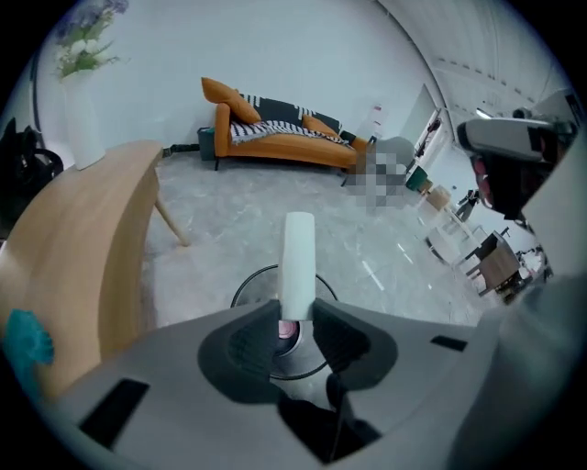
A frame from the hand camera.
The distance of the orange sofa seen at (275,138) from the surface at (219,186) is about 597 millimeters.
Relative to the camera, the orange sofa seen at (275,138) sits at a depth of 1001 millimeters.
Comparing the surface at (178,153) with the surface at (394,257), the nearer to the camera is the surface at (394,257).
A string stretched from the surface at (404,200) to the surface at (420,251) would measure 1424 millimeters.
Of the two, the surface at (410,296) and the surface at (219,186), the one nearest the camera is the surface at (410,296).
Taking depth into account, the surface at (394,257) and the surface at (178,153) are 2313 millimeters apart.
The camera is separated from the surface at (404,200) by 2039 millimeters.
